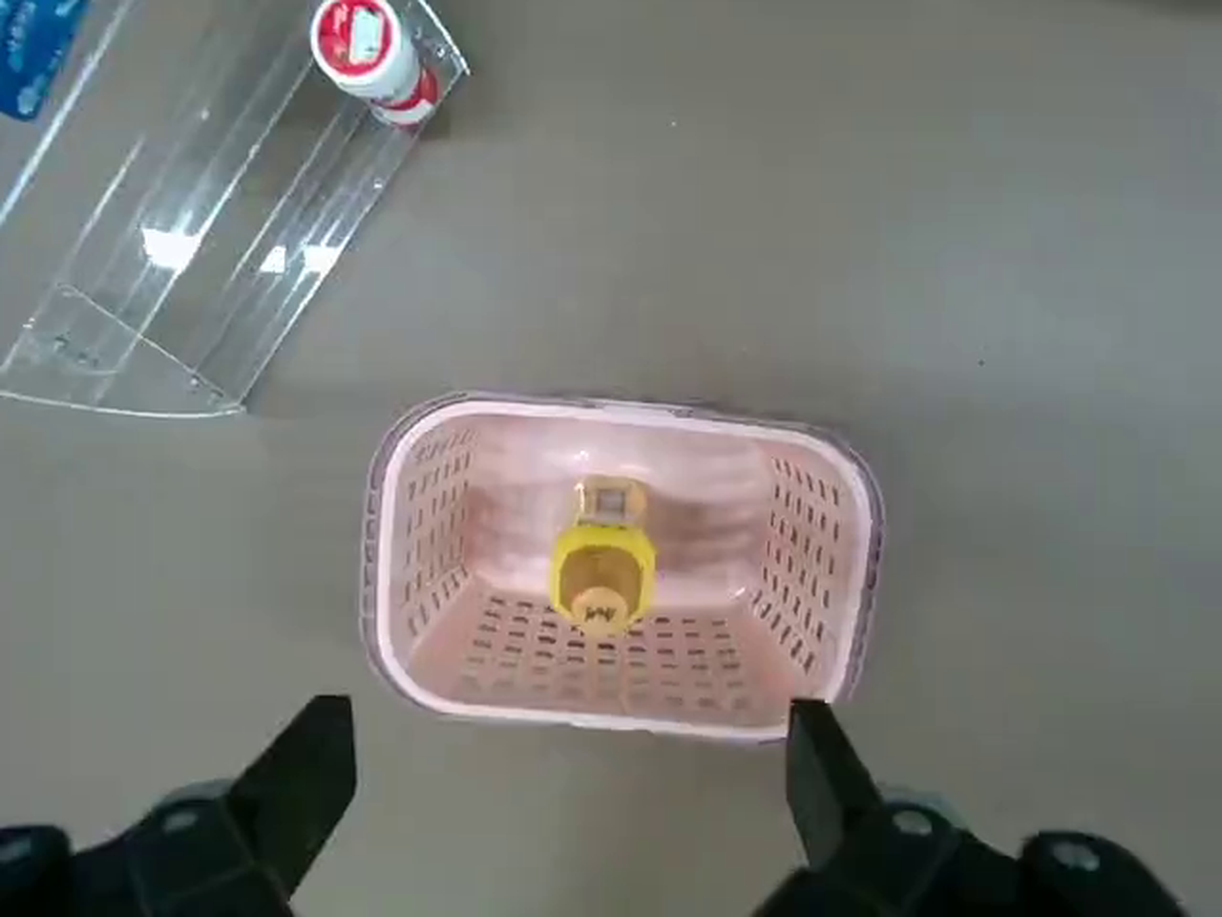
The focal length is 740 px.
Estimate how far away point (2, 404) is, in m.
0.58
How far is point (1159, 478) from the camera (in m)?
0.60
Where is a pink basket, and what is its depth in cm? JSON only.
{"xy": [766, 511], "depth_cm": 58.5}
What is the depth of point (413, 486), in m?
0.45
